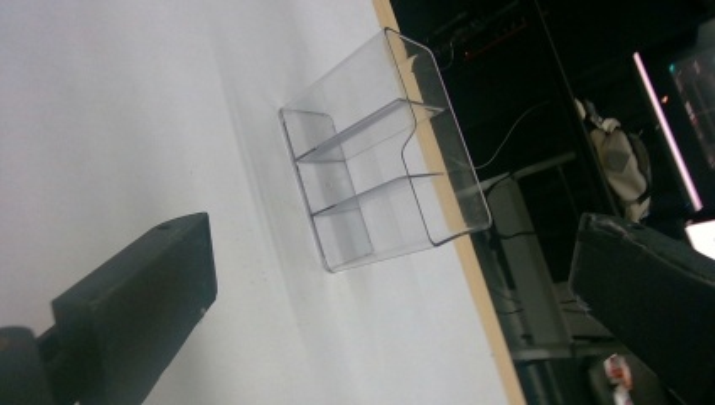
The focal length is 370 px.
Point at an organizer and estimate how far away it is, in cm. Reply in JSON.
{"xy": [393, 196], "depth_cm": 21.4}
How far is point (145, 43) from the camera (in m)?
0.204
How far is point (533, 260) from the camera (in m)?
1.504
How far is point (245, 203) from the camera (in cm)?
22.3
